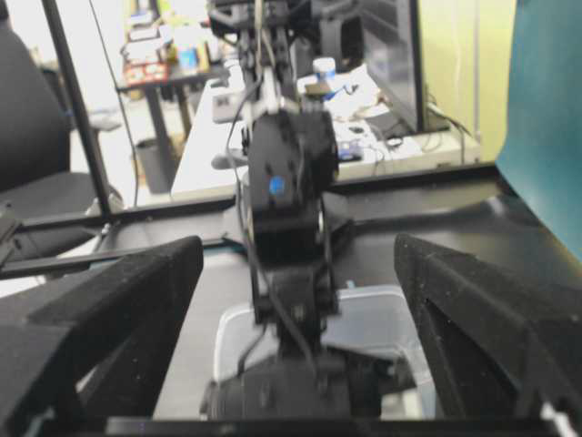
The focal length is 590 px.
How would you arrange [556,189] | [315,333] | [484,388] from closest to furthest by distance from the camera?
[484,388] < [315,333] < [556,189]

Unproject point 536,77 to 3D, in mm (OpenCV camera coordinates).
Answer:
(304, -181, 718)

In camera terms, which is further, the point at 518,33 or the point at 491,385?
the point at 518,33

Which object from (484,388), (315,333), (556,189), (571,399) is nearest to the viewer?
(571,399)

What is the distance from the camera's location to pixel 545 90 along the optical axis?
0.700 meters

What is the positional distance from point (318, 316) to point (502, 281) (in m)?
0.325

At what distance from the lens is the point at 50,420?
0.264 feet

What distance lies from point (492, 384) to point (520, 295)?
2.9 cm

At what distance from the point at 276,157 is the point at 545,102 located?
1.390ft

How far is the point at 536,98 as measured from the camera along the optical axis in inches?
28.58

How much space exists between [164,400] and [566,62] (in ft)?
1.801

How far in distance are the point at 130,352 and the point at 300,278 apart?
30.9cm

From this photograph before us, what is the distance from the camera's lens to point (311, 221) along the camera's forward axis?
1.408 ft

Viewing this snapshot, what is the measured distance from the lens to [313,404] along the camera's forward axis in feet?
1.108

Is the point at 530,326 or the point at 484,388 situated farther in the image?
the point at 484,388

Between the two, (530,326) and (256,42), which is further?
(256,42)

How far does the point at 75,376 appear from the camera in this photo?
0.087m

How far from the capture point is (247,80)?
1.617 ft

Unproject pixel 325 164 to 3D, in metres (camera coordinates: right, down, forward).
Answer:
(0.031, -0.051, 0.480)

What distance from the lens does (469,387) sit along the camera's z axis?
11.8 centimetres

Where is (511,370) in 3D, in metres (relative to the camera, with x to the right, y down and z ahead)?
(0.034, 0.022, 0.089)

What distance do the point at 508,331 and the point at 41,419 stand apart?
6.8cm

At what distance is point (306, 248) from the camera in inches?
17.14
